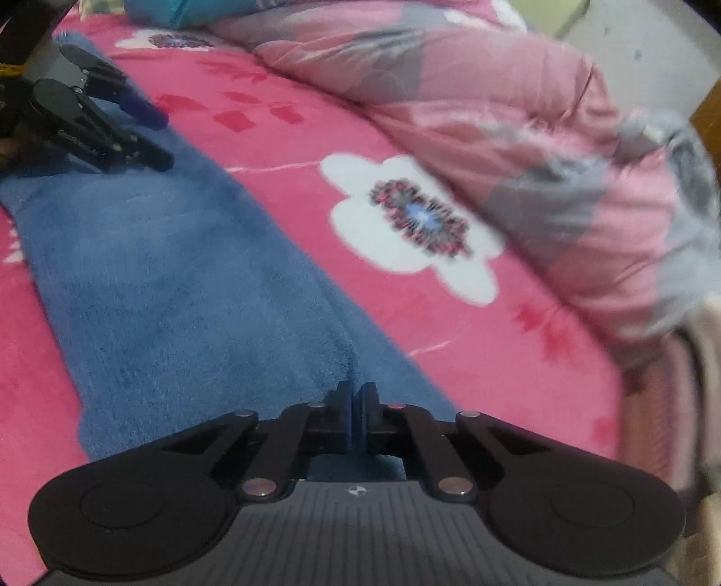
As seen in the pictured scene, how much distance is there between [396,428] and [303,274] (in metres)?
0.13

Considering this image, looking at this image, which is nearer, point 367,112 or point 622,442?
point 622,442

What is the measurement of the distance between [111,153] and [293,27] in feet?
1.52

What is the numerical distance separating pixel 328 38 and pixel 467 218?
1.200ft

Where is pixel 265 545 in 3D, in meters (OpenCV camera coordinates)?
(-0.014, 0.037, 0.042)

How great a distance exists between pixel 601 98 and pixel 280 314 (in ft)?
2.21

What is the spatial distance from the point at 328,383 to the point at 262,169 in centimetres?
22.8

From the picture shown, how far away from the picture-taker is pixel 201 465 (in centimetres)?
6.1

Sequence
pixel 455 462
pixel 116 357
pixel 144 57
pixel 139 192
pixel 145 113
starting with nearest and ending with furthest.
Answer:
pixel 455 462 < pixel 116 357 < pixel 139 192 < pixel 145 113 < pixel 144 57

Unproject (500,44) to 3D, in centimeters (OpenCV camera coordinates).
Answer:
(23.3, -42.8, 38.4)

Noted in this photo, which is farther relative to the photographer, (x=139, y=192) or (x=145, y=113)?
(x=145, y=113)

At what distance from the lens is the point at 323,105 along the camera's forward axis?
46.7 cm

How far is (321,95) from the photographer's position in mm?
481

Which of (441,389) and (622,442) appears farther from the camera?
(622,442)

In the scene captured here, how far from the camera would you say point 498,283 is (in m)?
0.36

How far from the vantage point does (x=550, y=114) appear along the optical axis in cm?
44.7

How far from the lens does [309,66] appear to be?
1.450 ft

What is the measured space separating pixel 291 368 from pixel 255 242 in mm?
93

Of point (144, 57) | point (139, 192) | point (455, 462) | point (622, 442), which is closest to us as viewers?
point (455, 462)

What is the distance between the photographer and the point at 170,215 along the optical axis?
6.74 inches

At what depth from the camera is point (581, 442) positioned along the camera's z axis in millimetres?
263

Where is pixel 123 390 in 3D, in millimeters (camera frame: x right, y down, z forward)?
(-97, 34, 113)

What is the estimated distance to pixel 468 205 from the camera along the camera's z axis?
1.459 ft
